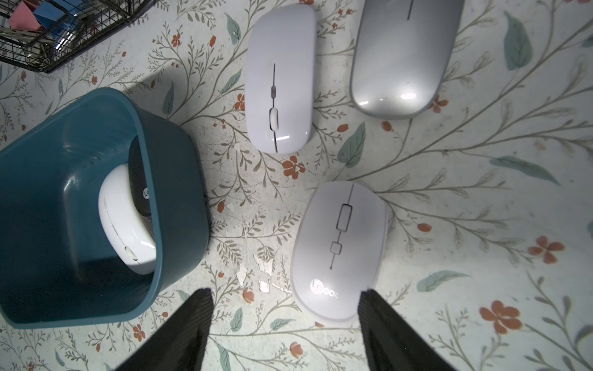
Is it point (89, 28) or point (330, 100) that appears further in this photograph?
point (89, 28)

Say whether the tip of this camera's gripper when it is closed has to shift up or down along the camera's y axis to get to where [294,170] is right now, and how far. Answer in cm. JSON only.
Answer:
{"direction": "up", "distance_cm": 6.0}

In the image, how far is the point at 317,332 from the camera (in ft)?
0.564

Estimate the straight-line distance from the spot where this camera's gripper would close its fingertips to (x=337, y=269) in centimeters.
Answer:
5.2

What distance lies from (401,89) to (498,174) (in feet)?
0.263

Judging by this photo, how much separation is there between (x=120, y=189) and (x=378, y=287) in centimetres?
24.8

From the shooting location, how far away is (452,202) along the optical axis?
141 millimetres

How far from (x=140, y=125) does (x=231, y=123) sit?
75 mm

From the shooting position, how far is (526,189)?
0.129 meters

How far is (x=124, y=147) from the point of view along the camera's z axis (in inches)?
9.17

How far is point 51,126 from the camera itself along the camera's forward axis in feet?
0.599

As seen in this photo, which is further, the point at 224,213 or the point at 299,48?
the point at 224,213

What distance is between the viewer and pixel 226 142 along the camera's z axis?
0.661 feet

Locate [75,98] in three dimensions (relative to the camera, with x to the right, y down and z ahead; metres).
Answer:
(-0.286, -0.105, 0.279)

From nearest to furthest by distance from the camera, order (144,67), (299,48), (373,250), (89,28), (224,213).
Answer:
(373,250) < (299,48) < (224,213) < (144,67) < (89,28)

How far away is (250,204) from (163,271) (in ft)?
0.264

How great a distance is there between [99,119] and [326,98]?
201mm

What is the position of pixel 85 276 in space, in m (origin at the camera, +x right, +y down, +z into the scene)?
(-0.255, 0.111, 0.261)

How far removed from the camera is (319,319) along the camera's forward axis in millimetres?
143

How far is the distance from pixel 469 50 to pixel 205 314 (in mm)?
213

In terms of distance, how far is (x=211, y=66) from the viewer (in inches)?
8.21

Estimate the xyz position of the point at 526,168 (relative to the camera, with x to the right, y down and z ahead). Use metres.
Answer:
(0.148, -0.008, 0.129)

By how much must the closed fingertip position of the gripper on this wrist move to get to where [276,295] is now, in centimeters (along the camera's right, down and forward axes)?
(-1.1, 4.3, 8.8)

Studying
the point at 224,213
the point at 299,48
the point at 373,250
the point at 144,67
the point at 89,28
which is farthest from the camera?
the point at 89,28

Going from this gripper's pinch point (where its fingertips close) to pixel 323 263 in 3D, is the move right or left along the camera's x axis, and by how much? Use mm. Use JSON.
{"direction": "right", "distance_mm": 23}

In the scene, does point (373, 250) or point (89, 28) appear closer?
point (373, 250)

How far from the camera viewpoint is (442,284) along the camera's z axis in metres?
0.143
